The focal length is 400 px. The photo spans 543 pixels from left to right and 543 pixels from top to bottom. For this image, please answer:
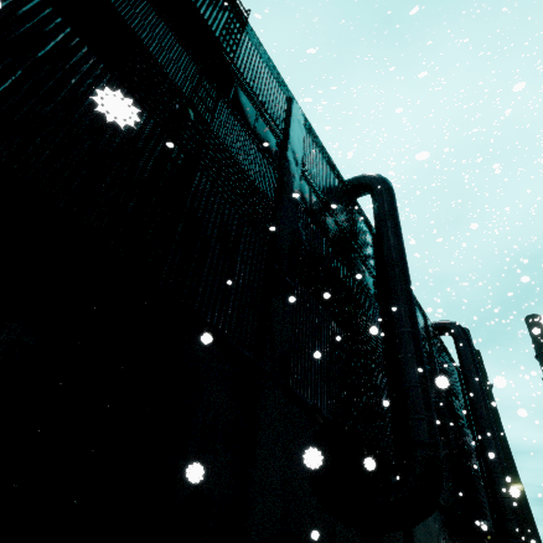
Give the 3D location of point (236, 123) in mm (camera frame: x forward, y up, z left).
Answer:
(9690, 3784, 868)

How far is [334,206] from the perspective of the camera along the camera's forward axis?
10.6m

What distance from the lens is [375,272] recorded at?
17.4 m

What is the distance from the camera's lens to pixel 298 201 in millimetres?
11318

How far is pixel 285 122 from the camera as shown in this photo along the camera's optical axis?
41.5 ft

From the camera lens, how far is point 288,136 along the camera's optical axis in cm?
1207

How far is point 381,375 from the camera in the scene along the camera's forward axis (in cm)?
1422

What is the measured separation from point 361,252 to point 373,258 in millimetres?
1734

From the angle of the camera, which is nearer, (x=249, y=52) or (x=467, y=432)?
(x=249, y=52)

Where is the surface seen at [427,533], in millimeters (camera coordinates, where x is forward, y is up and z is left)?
(13804, -8279, -5016)

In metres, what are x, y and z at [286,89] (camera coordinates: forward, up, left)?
(13.30, 6.41, -0.59)

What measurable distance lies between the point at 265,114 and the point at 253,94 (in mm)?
695

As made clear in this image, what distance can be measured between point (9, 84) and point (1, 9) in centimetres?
113

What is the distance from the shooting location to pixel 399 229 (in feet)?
48.5

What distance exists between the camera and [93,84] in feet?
19.2

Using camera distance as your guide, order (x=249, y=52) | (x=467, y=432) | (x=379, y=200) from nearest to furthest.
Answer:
(x=249, y=52)
(x=379, y=200)
(x=467, y=432)

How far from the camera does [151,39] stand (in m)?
7.46

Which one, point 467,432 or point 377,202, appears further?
point 467,432

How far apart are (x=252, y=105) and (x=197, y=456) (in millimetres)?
9095

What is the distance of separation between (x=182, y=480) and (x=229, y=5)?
40.2 feet

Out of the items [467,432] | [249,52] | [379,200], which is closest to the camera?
[249,52]

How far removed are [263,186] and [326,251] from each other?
148 inches
